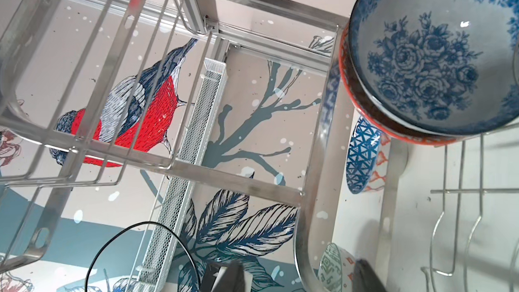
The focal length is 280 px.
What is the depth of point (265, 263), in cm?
63.1
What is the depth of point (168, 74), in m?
0.68
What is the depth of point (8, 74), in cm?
21.0
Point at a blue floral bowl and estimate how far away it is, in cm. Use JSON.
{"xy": [440, 12], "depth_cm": 21.3}
